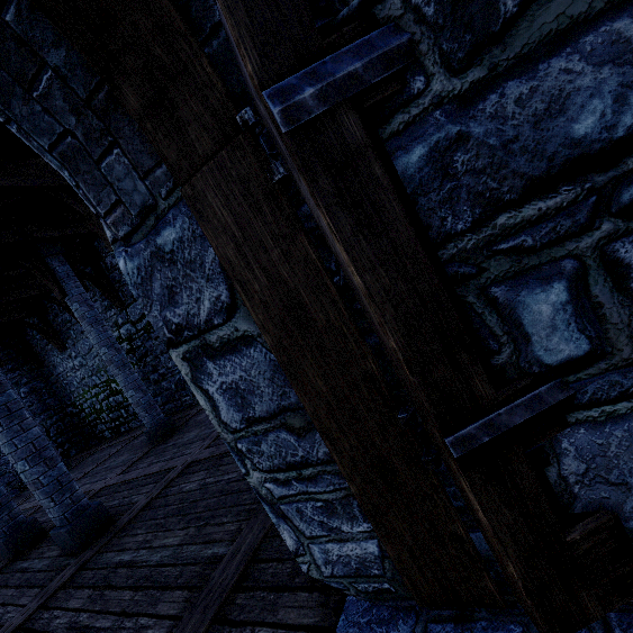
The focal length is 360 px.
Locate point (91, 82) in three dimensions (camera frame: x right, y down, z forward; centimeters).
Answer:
(-87, -90, 142)

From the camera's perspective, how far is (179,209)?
155 cm

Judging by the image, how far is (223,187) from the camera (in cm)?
141

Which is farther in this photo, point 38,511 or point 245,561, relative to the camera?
point 38,511

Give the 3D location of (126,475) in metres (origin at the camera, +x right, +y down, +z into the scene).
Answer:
(-3.91, 3.27, 7.28)

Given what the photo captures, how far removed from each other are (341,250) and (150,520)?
16.6ft

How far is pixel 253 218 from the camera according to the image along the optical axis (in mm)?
1402

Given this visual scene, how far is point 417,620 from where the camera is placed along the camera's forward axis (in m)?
1.70

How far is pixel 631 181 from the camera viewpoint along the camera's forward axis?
3.12ft

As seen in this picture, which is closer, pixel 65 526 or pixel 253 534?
pixel 253 534

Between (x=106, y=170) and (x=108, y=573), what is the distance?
14.0ft

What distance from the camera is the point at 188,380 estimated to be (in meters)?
1.90

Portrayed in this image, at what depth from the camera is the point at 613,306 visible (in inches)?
41.2

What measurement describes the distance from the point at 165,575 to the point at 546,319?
3788 mm

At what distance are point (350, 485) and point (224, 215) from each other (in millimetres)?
1306

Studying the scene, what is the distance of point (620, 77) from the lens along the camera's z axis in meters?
0.90

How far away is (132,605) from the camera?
120 inches

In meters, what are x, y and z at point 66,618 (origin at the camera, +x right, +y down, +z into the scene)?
(-2.41, 2.92, 3.37)

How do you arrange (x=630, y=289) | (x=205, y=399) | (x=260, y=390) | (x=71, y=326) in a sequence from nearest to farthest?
(x=630, y=289), (x=260, y=390), (x=205, y=399), (x=71, y=326)

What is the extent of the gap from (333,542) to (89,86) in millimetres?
2321

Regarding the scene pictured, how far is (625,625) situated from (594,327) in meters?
1.18

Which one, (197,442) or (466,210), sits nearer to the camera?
(466,210)

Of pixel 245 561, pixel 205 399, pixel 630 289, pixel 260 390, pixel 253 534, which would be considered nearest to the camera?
pixel 630 289
